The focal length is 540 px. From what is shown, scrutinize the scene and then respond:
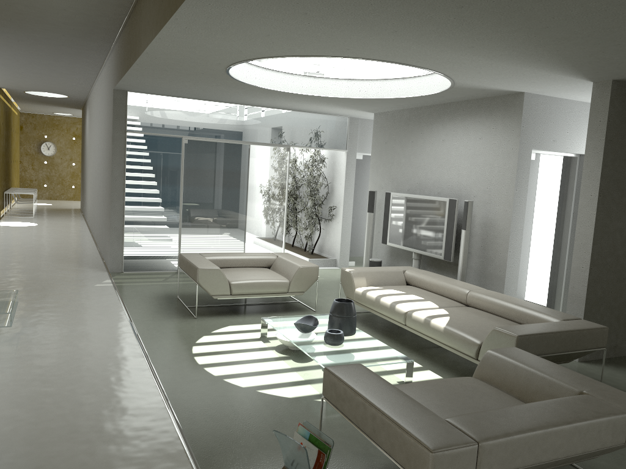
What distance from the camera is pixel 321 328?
205 inches

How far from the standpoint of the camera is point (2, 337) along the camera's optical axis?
4.96m

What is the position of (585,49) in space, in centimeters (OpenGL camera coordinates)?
(201, 137, -400)

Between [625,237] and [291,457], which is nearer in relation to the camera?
[291,457]

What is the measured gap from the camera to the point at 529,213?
6.43m

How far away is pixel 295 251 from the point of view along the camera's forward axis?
10.7 m

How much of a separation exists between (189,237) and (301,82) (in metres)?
3.09

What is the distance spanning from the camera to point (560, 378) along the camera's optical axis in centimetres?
314

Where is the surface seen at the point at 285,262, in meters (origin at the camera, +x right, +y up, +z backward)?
(-0.34, -0.35, -6.78)

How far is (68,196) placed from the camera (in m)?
21.5

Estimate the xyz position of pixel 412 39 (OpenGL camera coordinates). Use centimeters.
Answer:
(74, 145, -404)

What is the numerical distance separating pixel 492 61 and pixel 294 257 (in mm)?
3465

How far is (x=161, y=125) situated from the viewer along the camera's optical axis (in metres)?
8.19

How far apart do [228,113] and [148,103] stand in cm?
124

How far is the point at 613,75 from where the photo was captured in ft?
15.8

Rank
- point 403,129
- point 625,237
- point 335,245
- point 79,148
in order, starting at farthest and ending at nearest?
point 79,148, point 335,245, point 403,129, point 625,237

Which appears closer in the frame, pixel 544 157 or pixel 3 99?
pixel 544 157

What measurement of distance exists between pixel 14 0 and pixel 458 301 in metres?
5.70

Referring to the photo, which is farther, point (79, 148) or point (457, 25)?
point (79, 148)

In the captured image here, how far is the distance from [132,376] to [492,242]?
4222mm

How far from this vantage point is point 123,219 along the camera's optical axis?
8130mm

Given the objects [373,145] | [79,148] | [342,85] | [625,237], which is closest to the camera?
[625,237]

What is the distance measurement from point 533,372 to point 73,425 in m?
2.86
